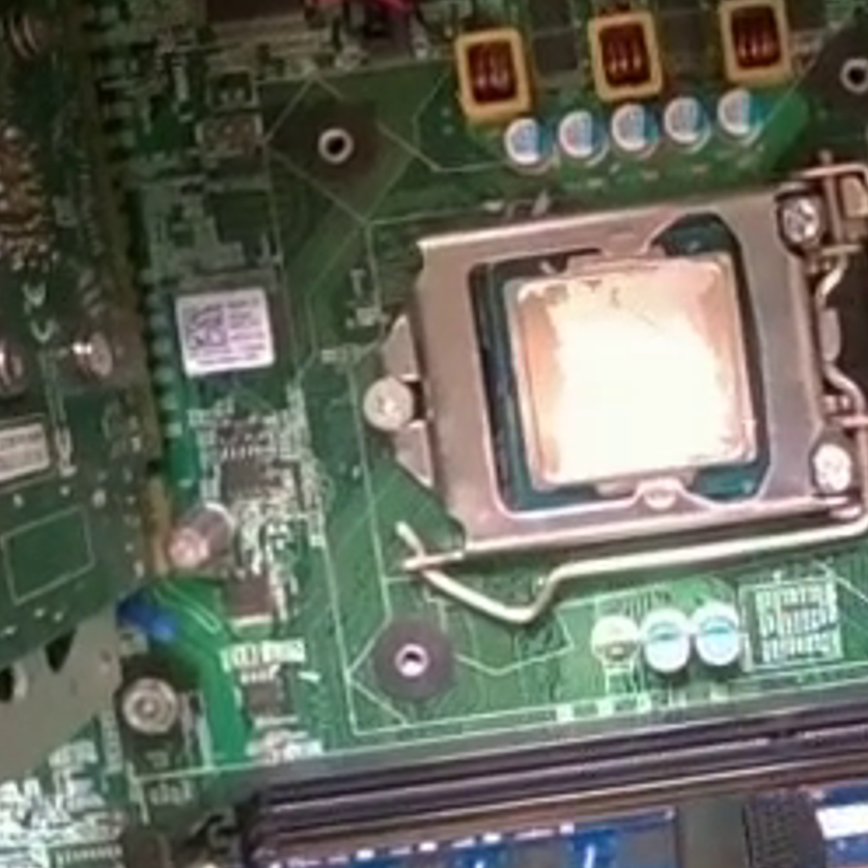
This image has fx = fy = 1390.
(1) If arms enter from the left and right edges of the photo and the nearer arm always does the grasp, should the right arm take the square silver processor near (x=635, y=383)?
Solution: yes
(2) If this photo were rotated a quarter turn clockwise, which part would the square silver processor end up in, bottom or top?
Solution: bottom
